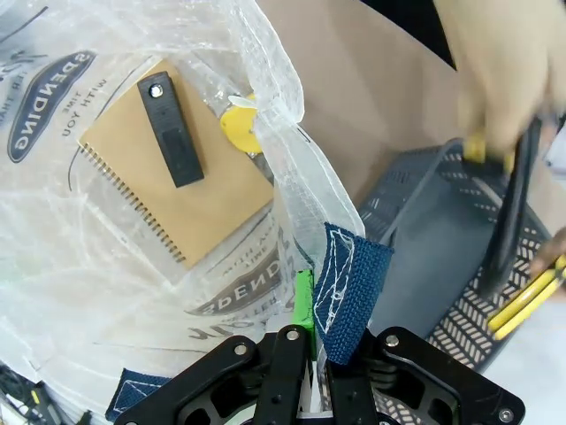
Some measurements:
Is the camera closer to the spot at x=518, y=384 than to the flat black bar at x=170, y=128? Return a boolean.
False

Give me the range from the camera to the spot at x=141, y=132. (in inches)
9.7 inches.

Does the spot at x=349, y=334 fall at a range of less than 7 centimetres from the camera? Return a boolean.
False

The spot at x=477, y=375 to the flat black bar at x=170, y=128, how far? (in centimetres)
24.2 centimetres.

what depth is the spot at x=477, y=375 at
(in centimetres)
7.2 centimetres.

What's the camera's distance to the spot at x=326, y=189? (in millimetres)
123 millimetres.

